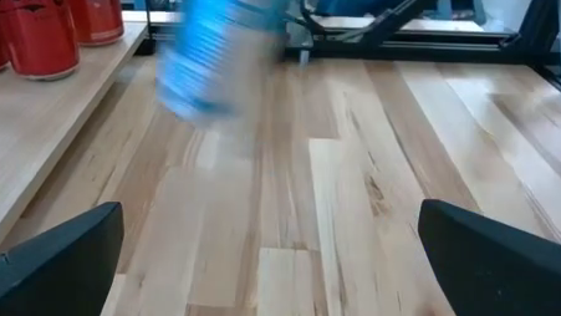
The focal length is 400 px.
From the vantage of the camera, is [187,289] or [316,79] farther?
[316,79]

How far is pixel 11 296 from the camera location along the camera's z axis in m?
0.059

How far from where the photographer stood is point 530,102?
0.496 meters

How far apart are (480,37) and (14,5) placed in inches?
23.25

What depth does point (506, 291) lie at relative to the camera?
8.3cm

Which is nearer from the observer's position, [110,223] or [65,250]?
[65,250]

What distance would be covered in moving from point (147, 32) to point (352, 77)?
11.04 inches

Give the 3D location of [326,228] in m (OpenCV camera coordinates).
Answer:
(0.034, 0.053, 0.310)

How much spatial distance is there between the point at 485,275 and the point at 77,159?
1.150 feet

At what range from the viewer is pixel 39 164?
28.0cm

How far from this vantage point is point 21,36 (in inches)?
13.46

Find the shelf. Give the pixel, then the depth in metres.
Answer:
(24, 136), 0.304 metres

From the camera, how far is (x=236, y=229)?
301mm

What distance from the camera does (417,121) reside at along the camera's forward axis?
447 mm

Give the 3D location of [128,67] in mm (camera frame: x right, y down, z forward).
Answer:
(-202, -120, 515)

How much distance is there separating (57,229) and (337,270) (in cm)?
22.2

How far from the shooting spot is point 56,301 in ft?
0.233

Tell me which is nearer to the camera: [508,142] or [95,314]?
[95,314]
